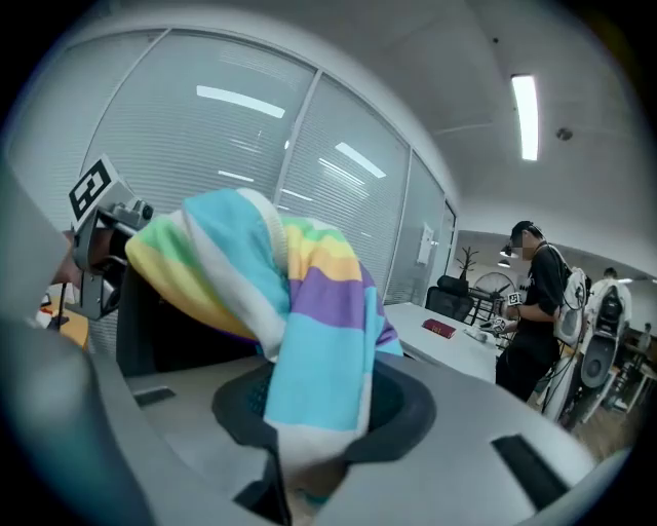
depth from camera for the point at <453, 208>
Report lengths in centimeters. Somewhere near 206.7 centimeters.
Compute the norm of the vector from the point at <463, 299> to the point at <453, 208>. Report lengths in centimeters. ~168.6 centimeters
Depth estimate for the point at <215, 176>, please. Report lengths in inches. Estimated at 21.1 inches.
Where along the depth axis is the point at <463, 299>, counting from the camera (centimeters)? 123.9 centimeters from the camera.
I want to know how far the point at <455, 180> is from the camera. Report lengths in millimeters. That's 1979 millimeters.
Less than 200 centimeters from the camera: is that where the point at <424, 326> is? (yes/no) yes
